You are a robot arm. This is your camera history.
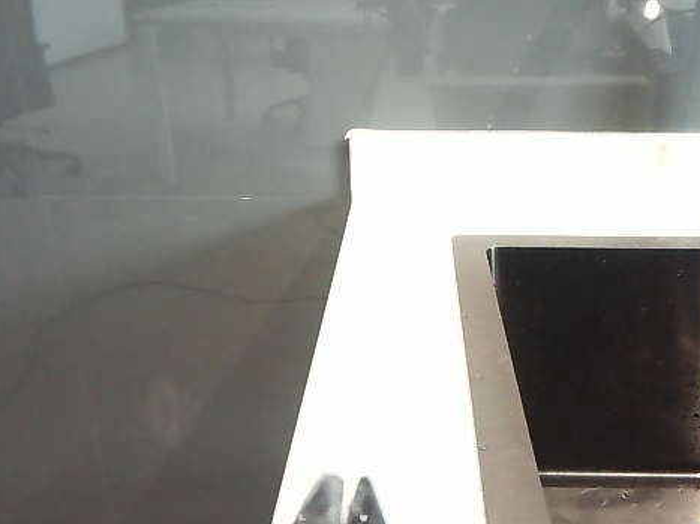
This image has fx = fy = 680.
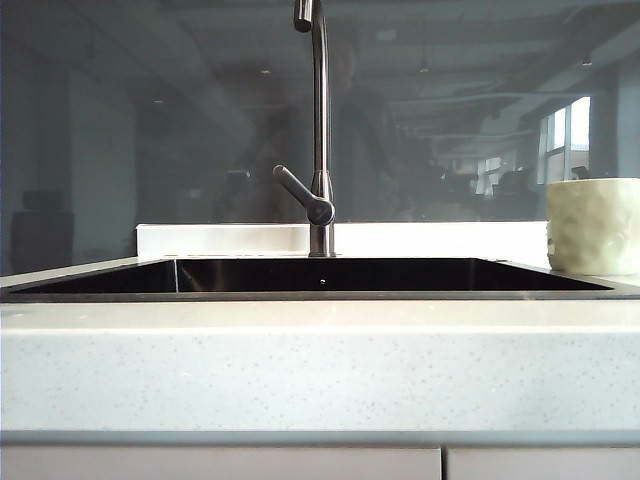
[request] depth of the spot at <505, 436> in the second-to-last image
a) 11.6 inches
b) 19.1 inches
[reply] a) 11.6 inches
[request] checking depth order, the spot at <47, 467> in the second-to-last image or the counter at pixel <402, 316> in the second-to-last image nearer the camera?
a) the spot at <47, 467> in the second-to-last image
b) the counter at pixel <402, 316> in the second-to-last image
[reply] b) the counter at pixel <402, 316> in the second-to-last image
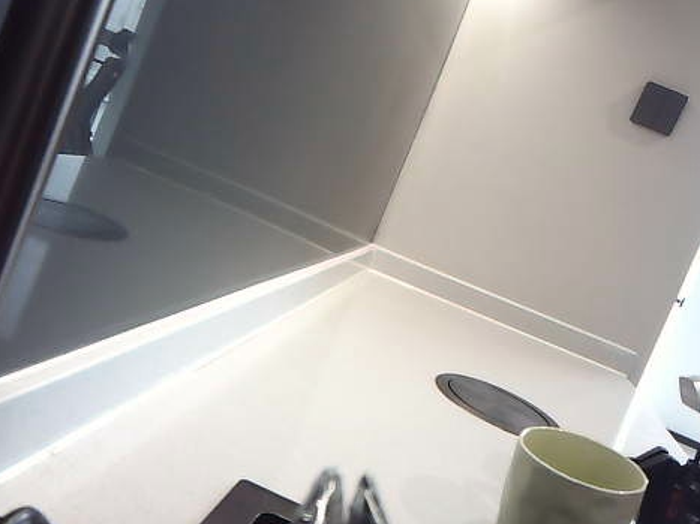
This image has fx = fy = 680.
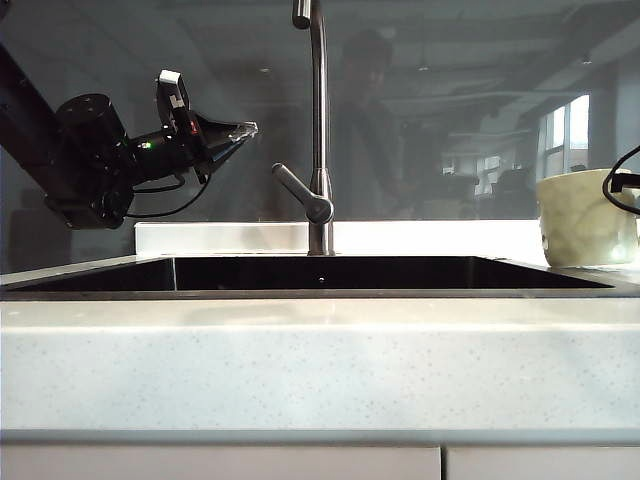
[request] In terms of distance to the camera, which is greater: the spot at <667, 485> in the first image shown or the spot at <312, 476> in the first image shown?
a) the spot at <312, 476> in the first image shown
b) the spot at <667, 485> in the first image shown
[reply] b) the spot at <667, 485> in the first image shown
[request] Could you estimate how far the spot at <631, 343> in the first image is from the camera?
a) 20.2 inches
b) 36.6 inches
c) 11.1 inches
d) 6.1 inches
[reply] a) 20.2 inches
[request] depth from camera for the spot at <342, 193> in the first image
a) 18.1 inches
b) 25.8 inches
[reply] b) 25.8 inches
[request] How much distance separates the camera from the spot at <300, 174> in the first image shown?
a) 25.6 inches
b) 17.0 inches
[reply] a) 25.6 inches
